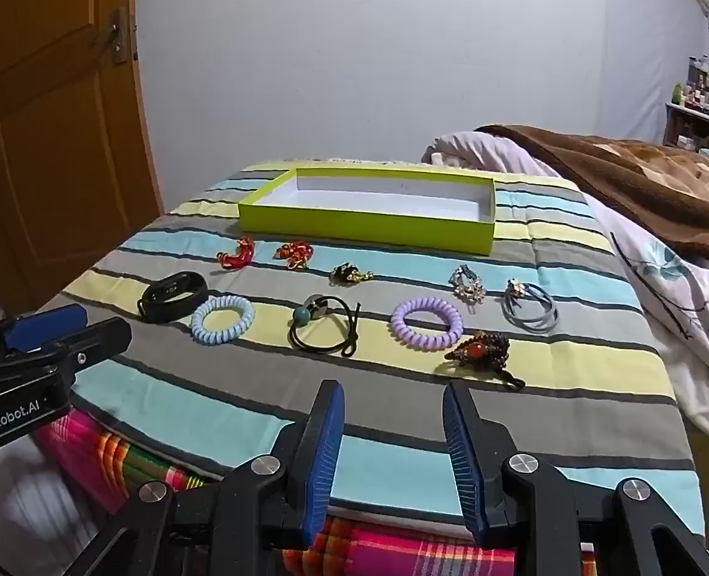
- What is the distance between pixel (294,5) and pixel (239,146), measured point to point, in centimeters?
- About 59.2 cm.
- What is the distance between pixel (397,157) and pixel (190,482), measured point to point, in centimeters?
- About 152.3 cm.
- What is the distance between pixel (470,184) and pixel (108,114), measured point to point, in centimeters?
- About 109.2 cm.
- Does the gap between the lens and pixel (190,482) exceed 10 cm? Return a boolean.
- True
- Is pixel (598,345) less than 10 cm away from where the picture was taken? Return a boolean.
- False
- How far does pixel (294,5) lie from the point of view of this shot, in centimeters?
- About 111.1 cm.
